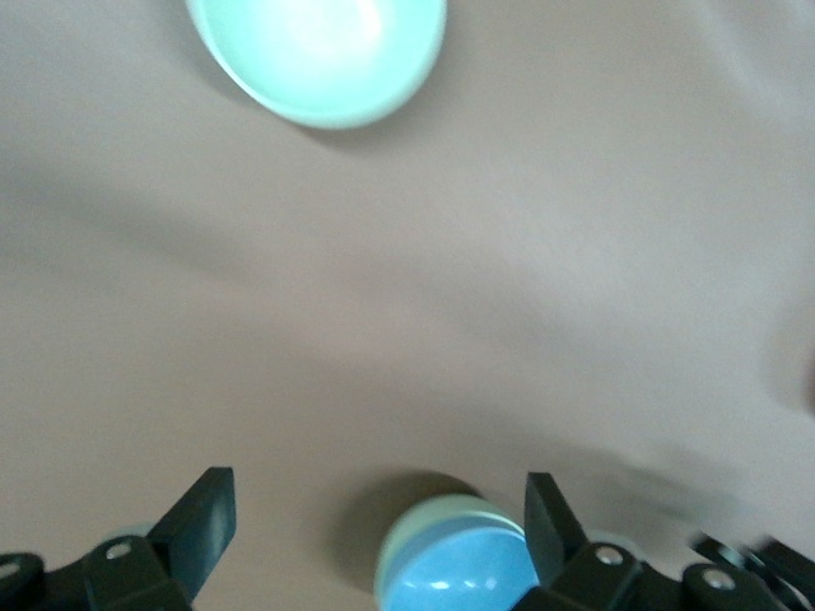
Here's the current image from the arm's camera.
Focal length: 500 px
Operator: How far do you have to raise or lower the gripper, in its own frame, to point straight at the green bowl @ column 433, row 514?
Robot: 0.122 m down
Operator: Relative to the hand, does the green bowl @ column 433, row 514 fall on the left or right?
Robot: Right
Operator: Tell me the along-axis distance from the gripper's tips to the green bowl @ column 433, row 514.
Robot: 0.223 m
